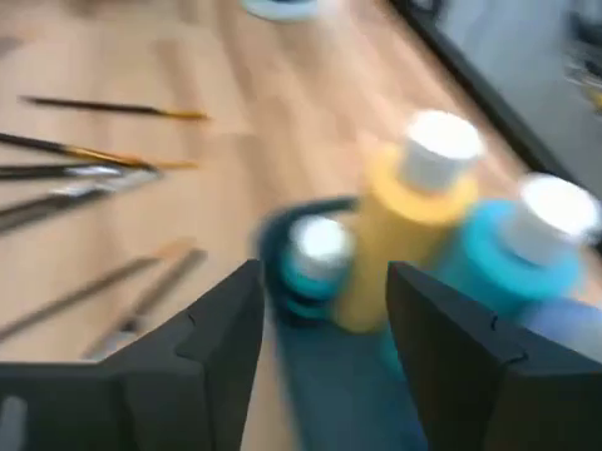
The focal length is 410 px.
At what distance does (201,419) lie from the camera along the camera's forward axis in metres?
0.058

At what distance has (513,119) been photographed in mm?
427

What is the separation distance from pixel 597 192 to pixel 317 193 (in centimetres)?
175.3

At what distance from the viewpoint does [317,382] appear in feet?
0.862

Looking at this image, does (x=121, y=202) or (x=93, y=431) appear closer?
(x=93, y=431)

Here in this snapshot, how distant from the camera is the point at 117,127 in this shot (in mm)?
381

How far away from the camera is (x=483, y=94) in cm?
44.8

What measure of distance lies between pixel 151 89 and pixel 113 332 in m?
0.262

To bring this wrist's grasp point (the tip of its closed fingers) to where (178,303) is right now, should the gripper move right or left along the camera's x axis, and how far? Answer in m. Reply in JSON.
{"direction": "left", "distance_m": 0.095}

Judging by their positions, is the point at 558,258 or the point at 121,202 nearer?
the point at 558,258

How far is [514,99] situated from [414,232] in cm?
214.4

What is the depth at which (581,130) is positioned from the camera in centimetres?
187.8

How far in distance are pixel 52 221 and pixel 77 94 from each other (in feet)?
0.517

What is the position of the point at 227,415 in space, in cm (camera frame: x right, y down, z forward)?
(-1.3, 3.4, 7.2)

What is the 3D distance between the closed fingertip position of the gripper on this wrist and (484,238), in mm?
90

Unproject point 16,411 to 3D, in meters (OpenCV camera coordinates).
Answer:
(-0.025, 0.016, 0.035)

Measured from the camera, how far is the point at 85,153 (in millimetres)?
354

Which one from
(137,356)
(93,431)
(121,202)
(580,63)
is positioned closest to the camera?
(93,431)

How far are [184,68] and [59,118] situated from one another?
0.140 meters

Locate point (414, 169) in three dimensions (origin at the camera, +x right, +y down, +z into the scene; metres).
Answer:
(0.048, -0.023, 0.172)

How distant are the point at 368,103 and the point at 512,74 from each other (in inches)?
80.87

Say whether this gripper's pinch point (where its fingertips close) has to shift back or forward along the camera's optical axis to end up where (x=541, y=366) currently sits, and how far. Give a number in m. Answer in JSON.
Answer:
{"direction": "back", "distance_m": 0.053}

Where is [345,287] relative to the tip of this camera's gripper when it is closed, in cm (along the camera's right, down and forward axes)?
(1.7, 1.7, 12.7)

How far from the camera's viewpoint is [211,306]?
78mm

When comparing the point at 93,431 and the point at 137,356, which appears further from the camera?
the point at 137,356

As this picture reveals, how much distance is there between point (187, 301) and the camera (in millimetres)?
288

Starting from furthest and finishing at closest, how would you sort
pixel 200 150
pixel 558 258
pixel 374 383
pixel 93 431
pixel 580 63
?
pixel 580 63 → pixel 200 150 → pixel 374 383 → pixel 558 258 → pixel 93 431
